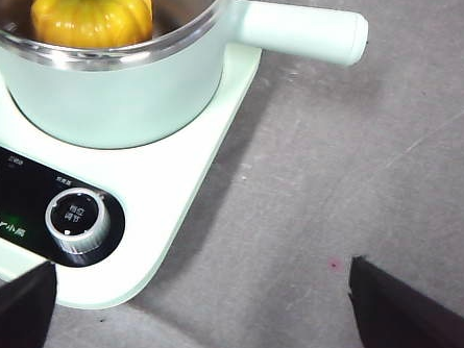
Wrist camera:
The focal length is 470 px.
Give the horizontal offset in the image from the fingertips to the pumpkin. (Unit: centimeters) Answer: 7.1 cm left
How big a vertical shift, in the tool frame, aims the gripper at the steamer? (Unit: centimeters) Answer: 1.5 cm up
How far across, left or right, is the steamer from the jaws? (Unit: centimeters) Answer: 4.4 cm left
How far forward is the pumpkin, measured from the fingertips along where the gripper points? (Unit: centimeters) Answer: Roughly 21.3 cm
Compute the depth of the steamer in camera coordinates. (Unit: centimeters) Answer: Roughly 25.7 cm
